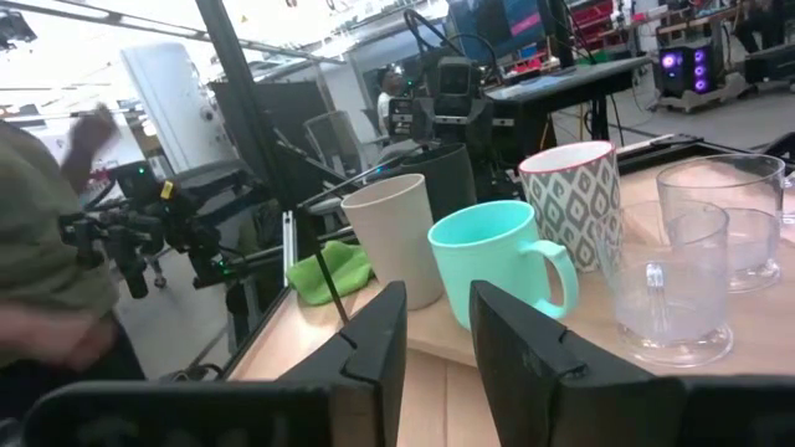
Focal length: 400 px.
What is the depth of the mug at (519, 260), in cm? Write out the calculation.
Real size ≈ 9.4 cm
Opposite edges: (445, 285), (561, 246)
Apparent size = sqrt((561 - 445)^2 + (285 - 246)^2) = 122 px
Depth = focal length * real size / apparent size = 400 * 9.4 / 122 = 30.8 cm
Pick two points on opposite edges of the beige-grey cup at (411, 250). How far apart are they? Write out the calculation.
Real size ≈ 13.7 cm
Opposite edges: (378, 183), (436, 299)
Apparent size = sqrt((436 - 378)^2 + (299 - 183)^2) = 130 px
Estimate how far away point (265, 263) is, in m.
0.847
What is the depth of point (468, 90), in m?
0.571
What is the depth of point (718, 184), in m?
0.354
